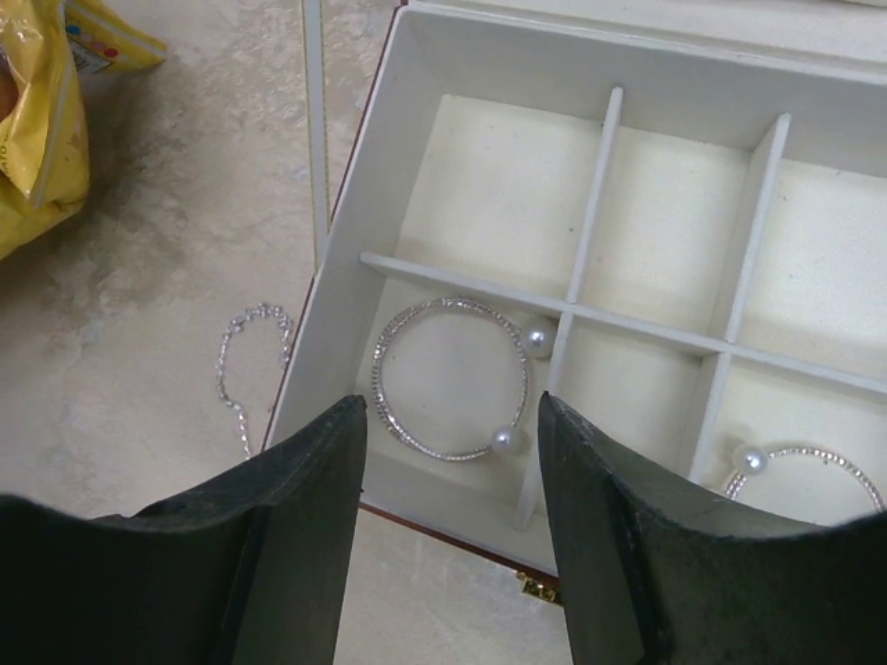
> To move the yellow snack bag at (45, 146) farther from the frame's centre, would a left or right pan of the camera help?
Right
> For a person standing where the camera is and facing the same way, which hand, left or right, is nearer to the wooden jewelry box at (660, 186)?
Right
